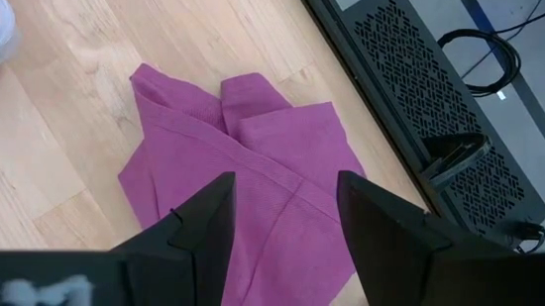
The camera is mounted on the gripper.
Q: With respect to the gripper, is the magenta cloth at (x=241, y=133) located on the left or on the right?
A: Left.
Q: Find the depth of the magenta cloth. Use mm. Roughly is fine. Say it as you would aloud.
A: Two hundred fifty-four millimetres.
